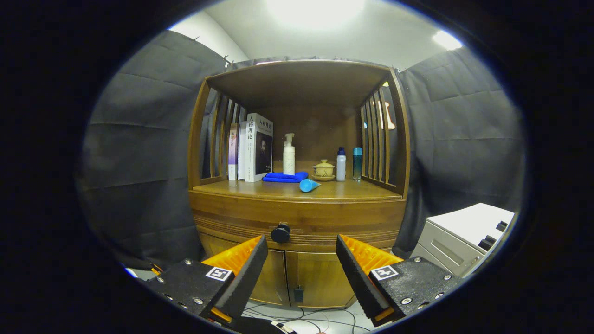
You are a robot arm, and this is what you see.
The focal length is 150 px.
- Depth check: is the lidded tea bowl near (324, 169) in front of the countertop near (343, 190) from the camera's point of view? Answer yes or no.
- No
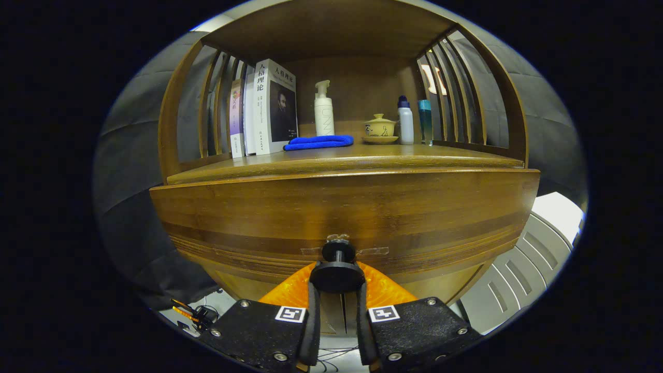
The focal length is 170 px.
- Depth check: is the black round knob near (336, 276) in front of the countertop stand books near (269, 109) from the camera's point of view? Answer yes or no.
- Yes
